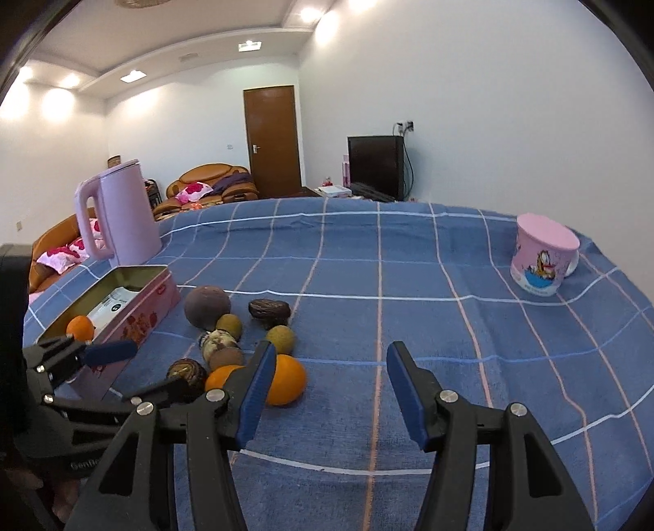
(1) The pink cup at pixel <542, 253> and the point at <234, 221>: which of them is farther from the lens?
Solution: The point at <234, 221>.
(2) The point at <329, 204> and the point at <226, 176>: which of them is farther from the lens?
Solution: The point at <226, 176>.
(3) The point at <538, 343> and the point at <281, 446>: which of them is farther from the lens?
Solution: The point at <538, 343>.
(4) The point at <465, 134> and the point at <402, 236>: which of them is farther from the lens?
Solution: The point at <465, 134>.
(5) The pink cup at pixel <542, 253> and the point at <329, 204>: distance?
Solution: Approximately 13.1 in.
